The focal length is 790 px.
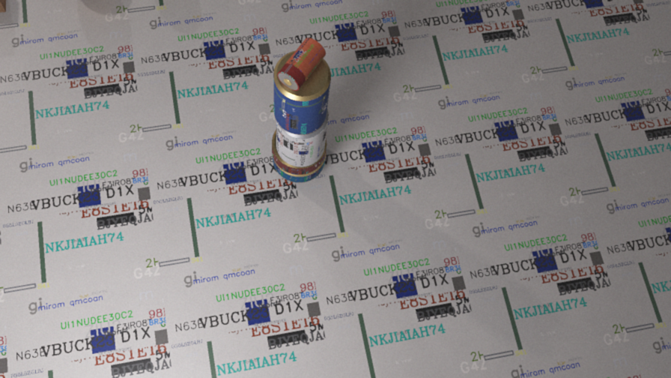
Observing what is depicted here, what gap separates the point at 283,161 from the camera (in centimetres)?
120.8

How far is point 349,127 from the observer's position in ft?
4.304

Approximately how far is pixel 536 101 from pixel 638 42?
0.763 ft

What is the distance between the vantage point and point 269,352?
1171 mm

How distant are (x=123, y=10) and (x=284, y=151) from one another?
16.87 inches

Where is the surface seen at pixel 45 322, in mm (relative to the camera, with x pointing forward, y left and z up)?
(1164, 426, -196)

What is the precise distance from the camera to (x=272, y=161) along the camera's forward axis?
1.271 m

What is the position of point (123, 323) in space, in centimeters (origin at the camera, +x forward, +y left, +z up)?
(117.2, 31.3, -19.9)

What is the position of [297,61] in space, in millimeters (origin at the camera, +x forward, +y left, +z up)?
(982, 47, 158)

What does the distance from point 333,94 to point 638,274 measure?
570 millimetres

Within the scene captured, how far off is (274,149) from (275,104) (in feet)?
0.520

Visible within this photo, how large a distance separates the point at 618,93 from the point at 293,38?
0.569 metres

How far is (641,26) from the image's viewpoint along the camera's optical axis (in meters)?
1.423

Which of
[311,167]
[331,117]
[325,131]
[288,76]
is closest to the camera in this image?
[288,76]

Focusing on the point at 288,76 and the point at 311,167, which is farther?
the point at 311,167

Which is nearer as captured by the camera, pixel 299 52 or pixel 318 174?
pixel 299 52

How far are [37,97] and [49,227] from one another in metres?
0.226

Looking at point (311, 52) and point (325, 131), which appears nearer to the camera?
point (311, 52)

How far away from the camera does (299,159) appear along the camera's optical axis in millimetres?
1174

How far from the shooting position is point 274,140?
47.94 inches

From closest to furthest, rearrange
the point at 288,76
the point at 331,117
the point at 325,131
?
the point at 288,76
the point at 325,131
the point at 331,117

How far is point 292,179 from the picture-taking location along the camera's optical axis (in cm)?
125.6

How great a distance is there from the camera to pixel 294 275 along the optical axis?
121.5 centimetres
